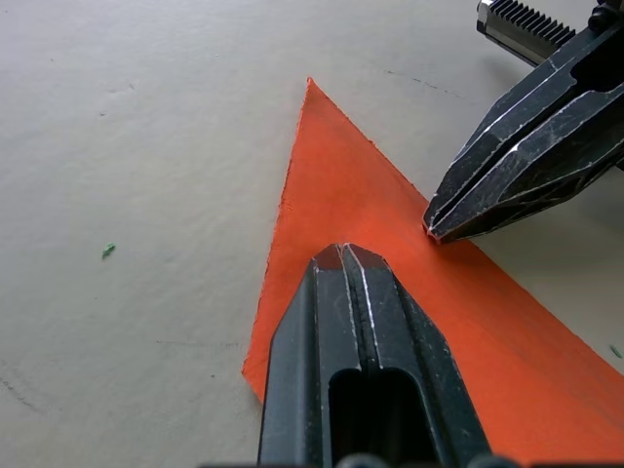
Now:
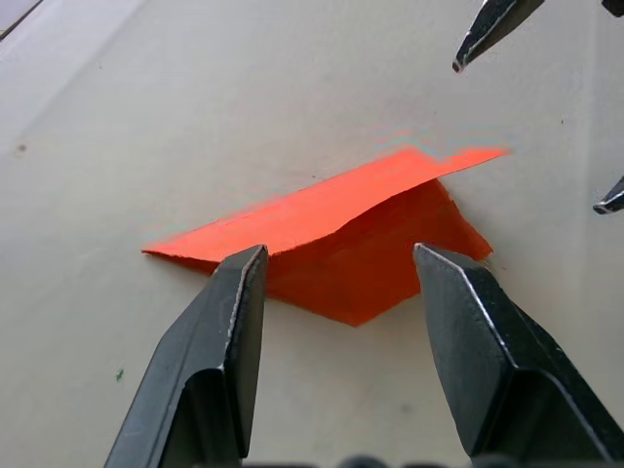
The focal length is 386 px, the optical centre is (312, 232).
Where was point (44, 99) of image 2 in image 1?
out of view
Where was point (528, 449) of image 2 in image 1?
on the gripper
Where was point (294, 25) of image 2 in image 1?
out of view
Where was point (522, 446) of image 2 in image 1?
on the gripper
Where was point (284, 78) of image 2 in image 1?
out of view
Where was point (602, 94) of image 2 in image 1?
out of view
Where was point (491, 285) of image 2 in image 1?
on the gripper
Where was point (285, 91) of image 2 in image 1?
out of view
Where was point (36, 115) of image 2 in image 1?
out of view
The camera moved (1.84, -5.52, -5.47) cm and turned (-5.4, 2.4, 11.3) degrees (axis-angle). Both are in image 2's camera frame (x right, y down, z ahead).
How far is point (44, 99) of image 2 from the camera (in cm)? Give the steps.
In image 1: out of view, so can't triangulate
Depth by eye ≈ 20.2 cm
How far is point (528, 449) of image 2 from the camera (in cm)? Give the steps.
In image 1: it moves with the camera, so can't triangulate
Depth by eye ≈ 6.0 cm
